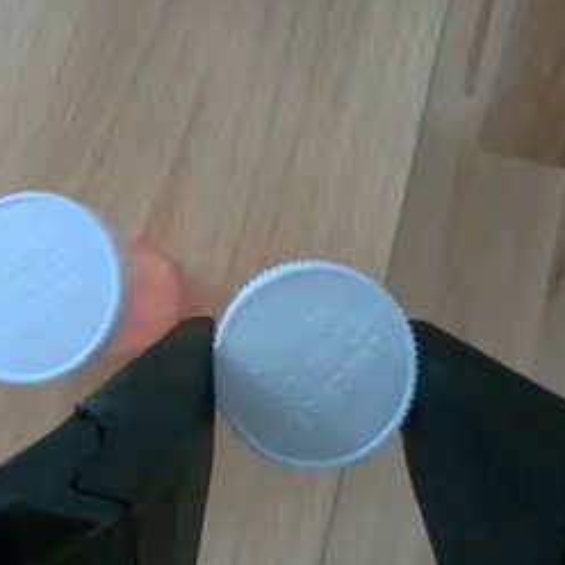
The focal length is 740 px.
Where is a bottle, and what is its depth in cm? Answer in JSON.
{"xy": [313, 361], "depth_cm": 9.6}
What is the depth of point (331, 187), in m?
0.16
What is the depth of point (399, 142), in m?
0.16
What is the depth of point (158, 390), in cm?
7.9
